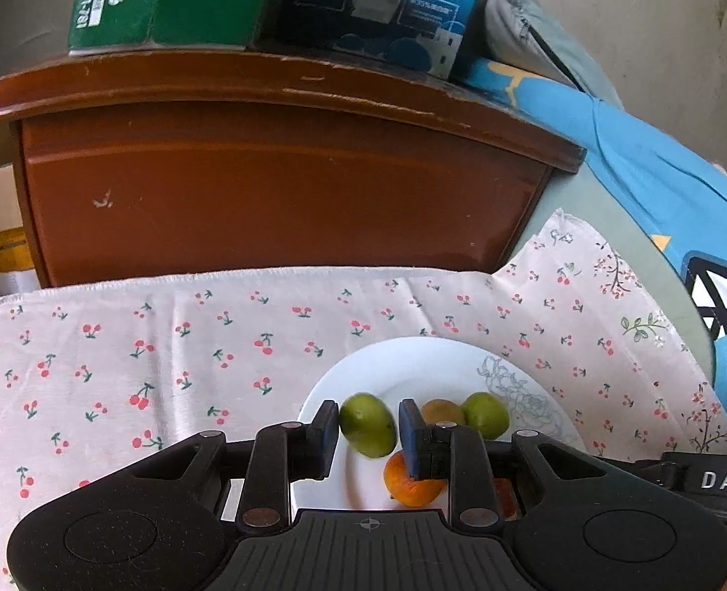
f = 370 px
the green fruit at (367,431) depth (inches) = 5.7
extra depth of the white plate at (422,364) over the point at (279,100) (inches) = 2.3
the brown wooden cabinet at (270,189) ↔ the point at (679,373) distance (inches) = 13.7
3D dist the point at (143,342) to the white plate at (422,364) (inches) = 7.4
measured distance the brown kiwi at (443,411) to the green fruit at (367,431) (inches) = 2.9
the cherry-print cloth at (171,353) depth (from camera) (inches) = 8.3
